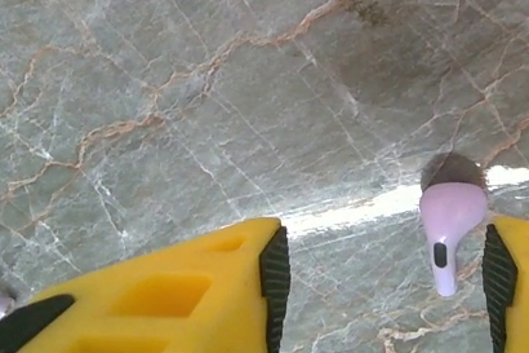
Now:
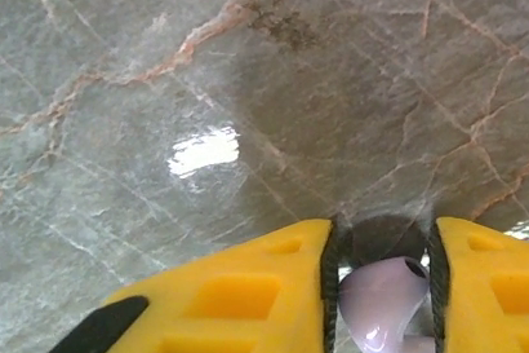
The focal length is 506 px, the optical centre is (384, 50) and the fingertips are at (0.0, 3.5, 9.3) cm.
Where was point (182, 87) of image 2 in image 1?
[298, 49]
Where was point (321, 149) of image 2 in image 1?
[383, 100]
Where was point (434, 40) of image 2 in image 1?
[462, 24]
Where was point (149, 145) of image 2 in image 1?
[269, 91]
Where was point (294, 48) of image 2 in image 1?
[373, 25]
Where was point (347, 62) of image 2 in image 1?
[405, 37]
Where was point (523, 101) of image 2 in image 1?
[520, 70]
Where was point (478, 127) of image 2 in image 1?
[490, 88]
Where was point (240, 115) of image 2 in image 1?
[332, 72]
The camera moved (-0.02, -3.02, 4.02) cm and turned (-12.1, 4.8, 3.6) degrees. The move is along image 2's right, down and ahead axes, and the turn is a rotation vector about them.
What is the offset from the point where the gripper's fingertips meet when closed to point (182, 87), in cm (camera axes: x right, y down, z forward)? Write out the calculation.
Match in image 1: (298, 49)
Lens distortion: small
With the camera's turn undone = (298, 49) rotated by (12.1, -4.8, -3.6) degrees = (248, -53)
Parallax in y = -53 − 87 = -140 px
Pixels from centre = -53 − 50 = -103 px
Depth = (focal length × move down − pixels from centre × move ahead) ÷ parallax = (506 × (-3.02) − (-103) × 4.02) ÷ (-140) = (-1528.12 − (-414.06)) ÷ (-140) = -1114.06 ÷ (-140) = 8.0 cm
Right of the camera = (x − centre x) × depth ÷ focal length = (182 − 384) × 8.0 ÷ 506 = -3.2 cm
Down from the camera = (y − centre y) × depth ÷ focal length = (87 − 50) × 8.0 ÷ 506 = 0.6 cm
From the fingertips = (right, down, depth) − fingertips = (-3.2, 0.6, 8.0) − (0.0, 3.5, 9.3) = (-3.2, -2.9, -1.3) cm
Is that point where the fingertips would close? no
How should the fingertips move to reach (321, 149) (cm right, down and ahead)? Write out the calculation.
Match in image 1: (383, 100)
Lens distortion: small
With the camera's turn undone = (383, 100) rotated by (12.1, -4.8, -3.6) degrees = (340, -6)
Parallax in y = -6 − 149 = -155 px
Pixels from centre = -6 − 50 = -56 px
Depth = (focal length × move down − pixels from centre × move ahead) ÷ parallax = (506 × (-3.02) − (-56) × 4.02) ÷ (-155) = (-1528.12 − (-225.12)) ÷ (-155) = -1303 ÷ (-155) = 8.4 cm
Right of the camera = (x − centre x) × depth ÷ focal length = (321 − 384) × 8.4 ÷ 506 = -1.0 cm
Down from the camera = (y − centre y) × depth ÷ focal length = (149 − 50) × 8.4 ÷ 506 = 1.6 cm
From the fingertips = (right, down, depth) − fingertips = (-1.0, 1.6, 8.4) − (0.0, 3.5, 9.3) = (-1.0, -1.9, -0.9) cm
Is that point where the fingertips would close? no
